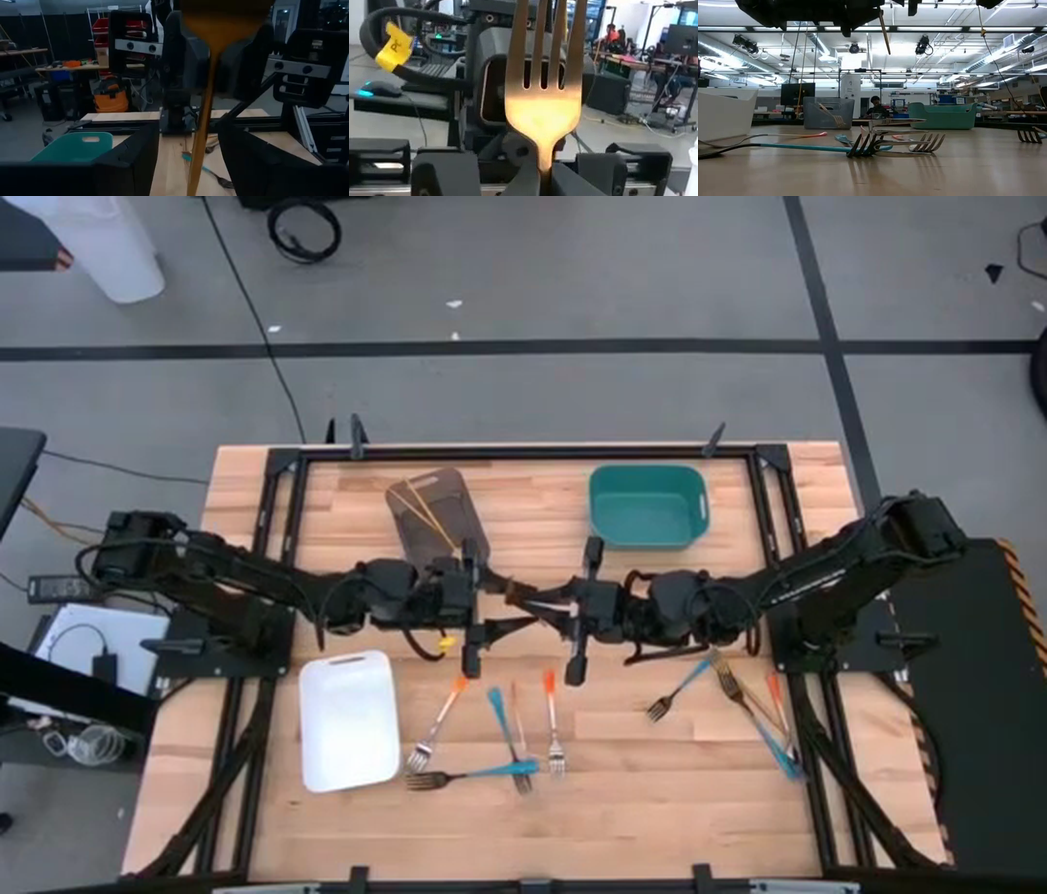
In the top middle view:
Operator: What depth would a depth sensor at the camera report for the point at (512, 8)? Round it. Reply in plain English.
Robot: In camera coordinates, the point at (512, 8) has a depth of 22 cm.
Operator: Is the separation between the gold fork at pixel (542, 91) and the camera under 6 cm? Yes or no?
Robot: No
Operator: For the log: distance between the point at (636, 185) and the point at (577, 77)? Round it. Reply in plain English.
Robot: The actual distance between the point at (636, 185) and the point at (577, 77) is close to 10 cm.
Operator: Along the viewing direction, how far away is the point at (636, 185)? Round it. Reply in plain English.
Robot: The image puts the point at (636, 185) at a depth of 18 cm.
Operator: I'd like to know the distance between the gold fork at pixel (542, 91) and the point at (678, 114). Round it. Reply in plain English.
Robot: The distance from the gold fork at pixel (542, 91) to the point at (678, 114) is 488 cm.
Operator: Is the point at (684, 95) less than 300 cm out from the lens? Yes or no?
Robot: No
